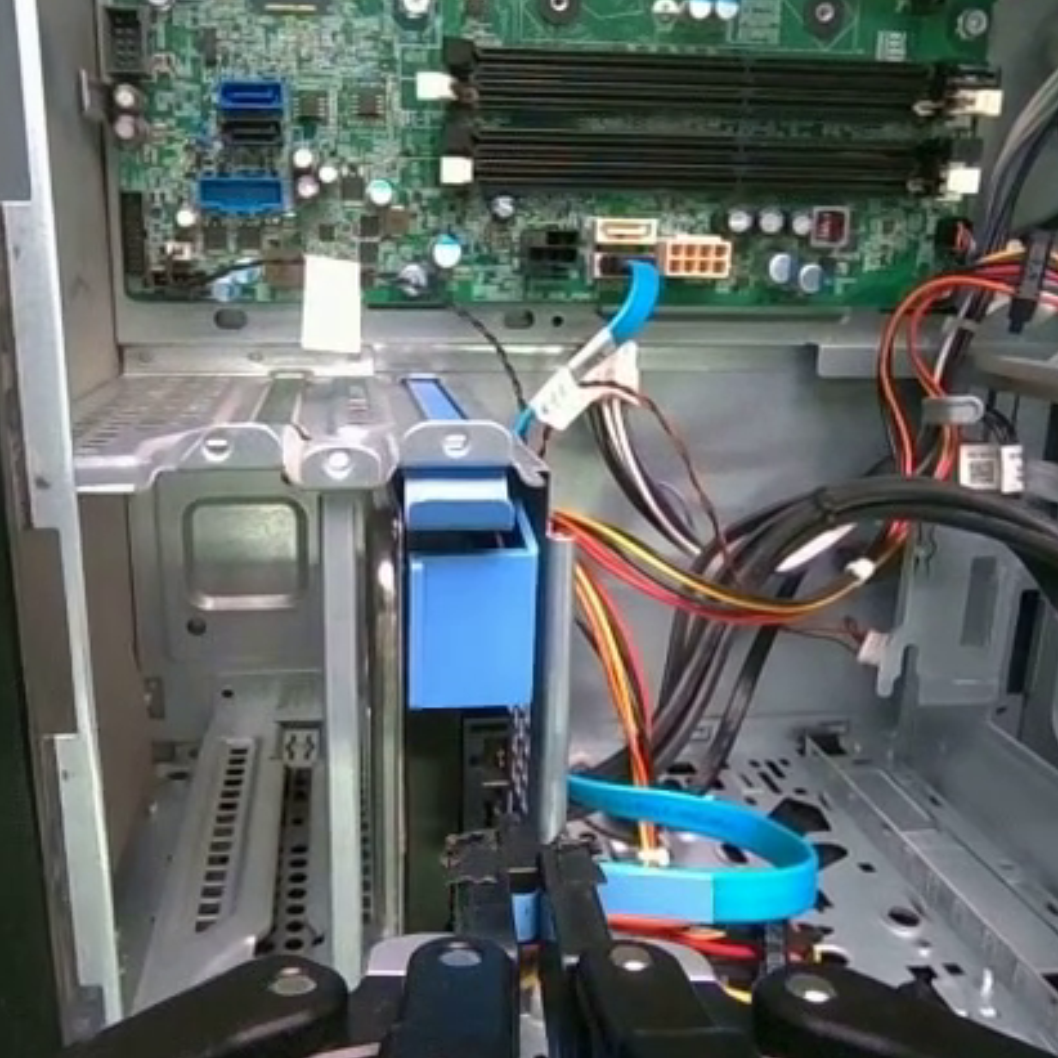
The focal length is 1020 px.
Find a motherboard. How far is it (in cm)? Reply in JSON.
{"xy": [474, 91], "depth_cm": 27.2}
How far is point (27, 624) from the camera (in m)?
0.145
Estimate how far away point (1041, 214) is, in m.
0.316
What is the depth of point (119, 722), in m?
0.273
